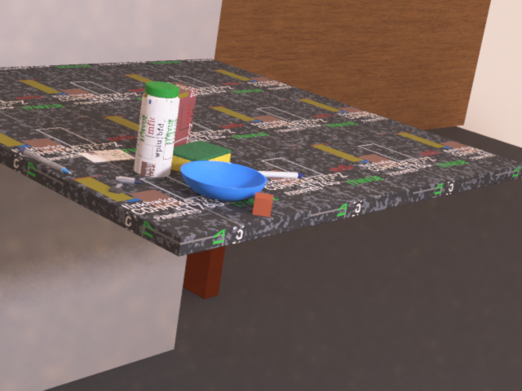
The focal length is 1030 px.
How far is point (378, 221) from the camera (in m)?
4.470
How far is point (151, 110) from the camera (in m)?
1.650
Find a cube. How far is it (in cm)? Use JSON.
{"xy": [263, 204], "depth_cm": 159.3}
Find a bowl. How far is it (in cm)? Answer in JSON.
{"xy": [223, 177], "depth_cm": 171.5}
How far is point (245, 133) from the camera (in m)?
2.062
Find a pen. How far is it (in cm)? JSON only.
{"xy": [43, 160], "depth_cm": 167.4}
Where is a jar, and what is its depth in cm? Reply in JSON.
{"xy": [157, 130], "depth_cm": 165.8}
